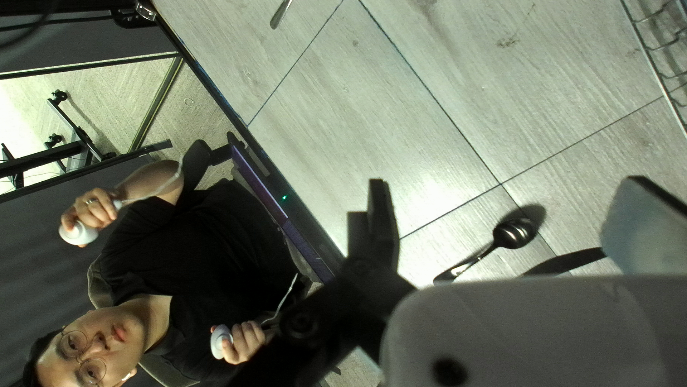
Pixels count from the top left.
- camera depth of the spot at (83,28): 29.3 in
- closer: the spot at (49,162) or the spot at (564,56): the spot at (564,56)
- far object the spot at (610,350) vs the spot at (66,268): the spot at (66,268)
- nearest pick (the spot at (144,106), the spot at (228,26)): the spot at (228,26)
